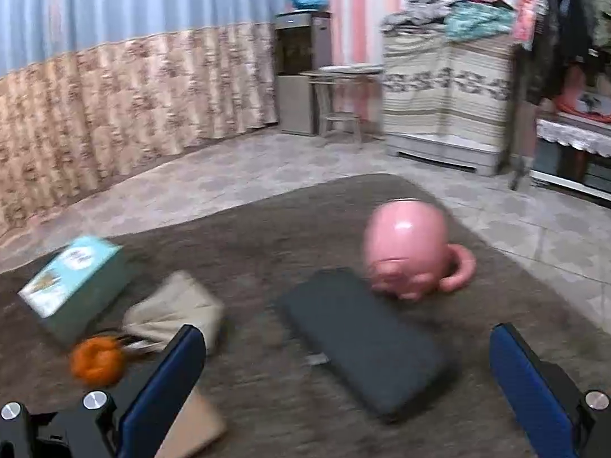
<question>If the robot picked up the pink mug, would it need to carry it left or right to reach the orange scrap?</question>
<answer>left</answer>
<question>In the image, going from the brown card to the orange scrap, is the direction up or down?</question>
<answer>up</answer>
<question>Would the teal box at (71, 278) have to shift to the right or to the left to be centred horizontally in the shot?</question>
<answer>right</answer>
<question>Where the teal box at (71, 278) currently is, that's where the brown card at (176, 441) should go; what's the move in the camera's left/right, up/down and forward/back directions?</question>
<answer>left: 0.149m, up: 0.099m, forward: 0.073m</answer>
